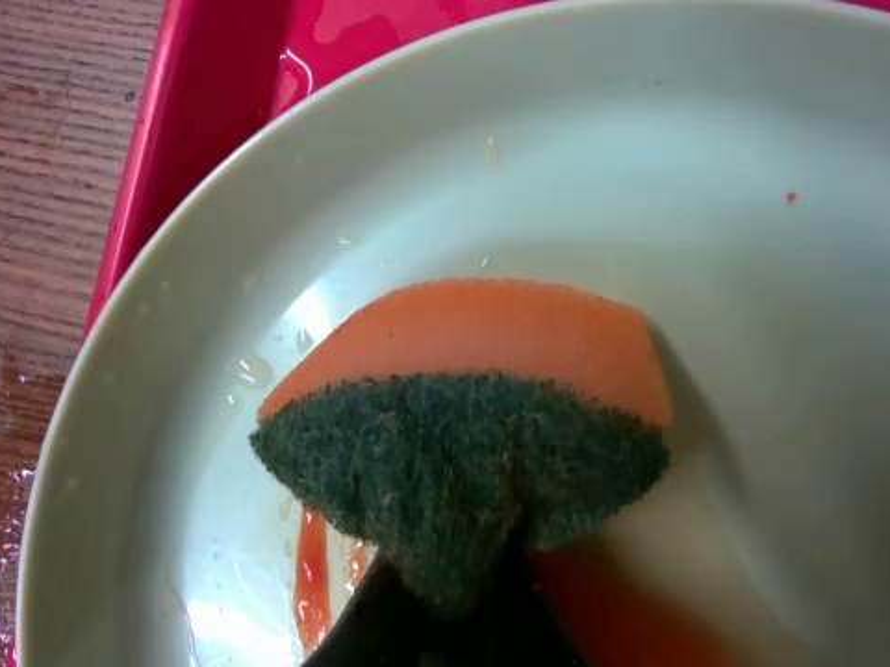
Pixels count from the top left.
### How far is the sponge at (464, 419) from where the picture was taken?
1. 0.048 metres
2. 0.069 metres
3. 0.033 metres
2

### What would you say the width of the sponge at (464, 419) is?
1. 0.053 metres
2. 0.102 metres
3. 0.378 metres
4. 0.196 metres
1

